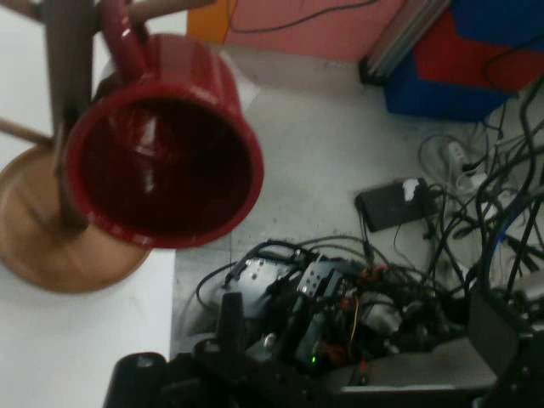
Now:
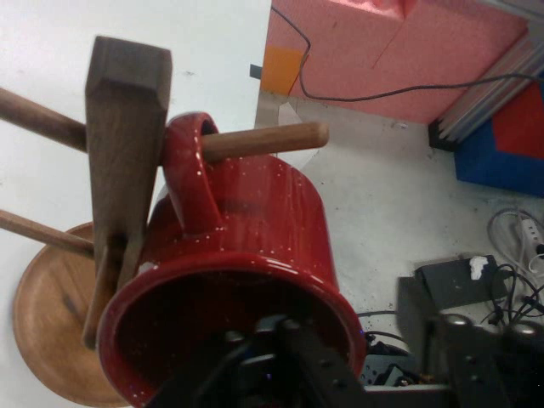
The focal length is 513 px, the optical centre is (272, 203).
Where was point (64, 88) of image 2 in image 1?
[3, 30]
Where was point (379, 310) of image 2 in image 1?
[324, 236]
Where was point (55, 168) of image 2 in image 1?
[4, 103]
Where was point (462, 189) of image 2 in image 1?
[393, 121]
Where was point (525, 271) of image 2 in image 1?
[453, 189]
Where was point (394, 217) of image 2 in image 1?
[333, 151]
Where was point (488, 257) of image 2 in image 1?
[419, 179]
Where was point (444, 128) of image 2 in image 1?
[372, 64]
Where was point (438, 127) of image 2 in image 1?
[366, 63]
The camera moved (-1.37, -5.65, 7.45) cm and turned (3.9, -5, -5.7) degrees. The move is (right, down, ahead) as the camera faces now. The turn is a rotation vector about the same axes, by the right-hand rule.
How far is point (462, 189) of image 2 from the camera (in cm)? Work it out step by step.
In image 1: (393, 121)
Lens distortion: small
Corrected for the turn = (393, 121) rotated by (-3.9, 5, 5.7) degrees = (446, 170)
Disparity in y = 170 − 189 = -19 px
Pixels from centre = 170 − 203 = -33 px
Depth = (focal length × move down − pixels from centre × move ahead) ÷ disparity = (513 × (-5.65) − (-33) × 7.45) ÷ (-19) = (-2898.45 − (-245.85)) ÷ (-19) = -2652.6 ÷ (-19) = 139.6 cm
